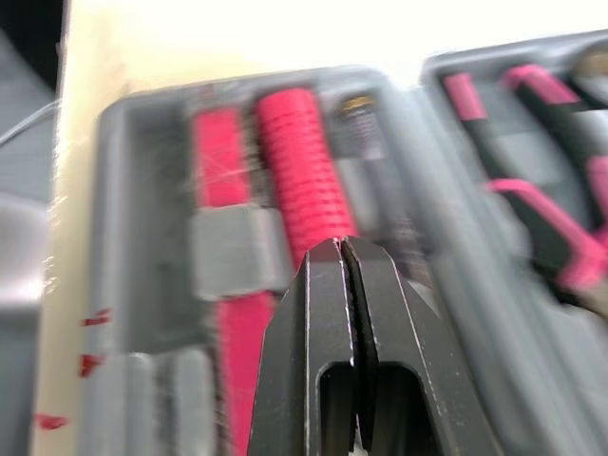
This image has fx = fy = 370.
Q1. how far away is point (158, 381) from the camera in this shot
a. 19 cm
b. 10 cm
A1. b

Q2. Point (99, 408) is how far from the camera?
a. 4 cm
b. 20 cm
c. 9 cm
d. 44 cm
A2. c

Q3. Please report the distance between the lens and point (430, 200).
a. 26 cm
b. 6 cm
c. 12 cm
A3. c

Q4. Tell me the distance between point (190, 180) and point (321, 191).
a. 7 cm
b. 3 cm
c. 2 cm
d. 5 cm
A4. d

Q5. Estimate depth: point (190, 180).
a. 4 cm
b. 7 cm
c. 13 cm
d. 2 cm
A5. c

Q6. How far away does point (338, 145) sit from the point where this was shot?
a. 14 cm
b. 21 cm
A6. a

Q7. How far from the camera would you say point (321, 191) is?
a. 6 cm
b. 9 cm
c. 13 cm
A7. c

